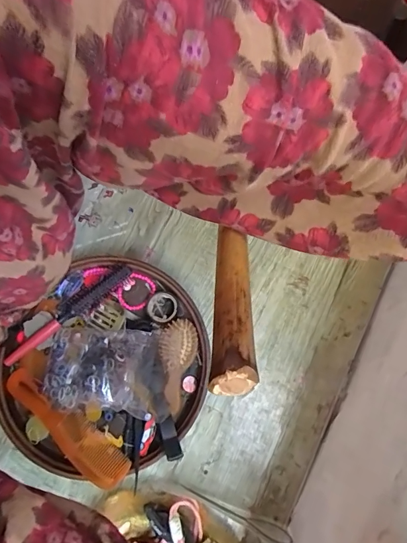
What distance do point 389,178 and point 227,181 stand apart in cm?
9.3

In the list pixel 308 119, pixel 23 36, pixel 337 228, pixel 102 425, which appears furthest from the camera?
pixel 102 425

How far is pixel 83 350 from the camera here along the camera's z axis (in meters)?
0.527

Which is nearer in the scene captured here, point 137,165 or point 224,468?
point 137,165

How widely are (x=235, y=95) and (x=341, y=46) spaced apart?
63mm

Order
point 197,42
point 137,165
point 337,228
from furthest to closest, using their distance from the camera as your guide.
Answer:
point 337,228 → point 137,165 → point 197,42

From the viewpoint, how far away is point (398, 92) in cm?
19.4

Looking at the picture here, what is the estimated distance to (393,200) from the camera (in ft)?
0.755

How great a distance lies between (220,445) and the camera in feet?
1.832

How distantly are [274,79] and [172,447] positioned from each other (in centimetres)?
45.2

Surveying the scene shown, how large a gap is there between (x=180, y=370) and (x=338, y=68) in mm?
444

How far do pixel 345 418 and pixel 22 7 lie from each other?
56.9 cm

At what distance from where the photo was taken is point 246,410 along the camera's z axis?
1.874 feet

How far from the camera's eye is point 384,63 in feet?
0.641

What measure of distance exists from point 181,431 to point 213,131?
42.4cm

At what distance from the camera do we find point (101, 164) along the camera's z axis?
23.9cm

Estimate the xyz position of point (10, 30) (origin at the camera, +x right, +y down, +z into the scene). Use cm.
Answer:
(-6.9, -8.6, 13.7)

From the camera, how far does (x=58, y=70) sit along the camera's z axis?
15.4 cm

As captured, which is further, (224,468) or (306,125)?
(224,468)

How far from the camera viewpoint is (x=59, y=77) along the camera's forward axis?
158 mm

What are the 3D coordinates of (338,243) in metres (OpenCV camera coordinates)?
(0.094, -0.020, 0.267)

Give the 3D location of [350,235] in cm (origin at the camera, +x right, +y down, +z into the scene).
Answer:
(10.0, -2.5, 26.1)

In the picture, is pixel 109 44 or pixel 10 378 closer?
pixel 109 44
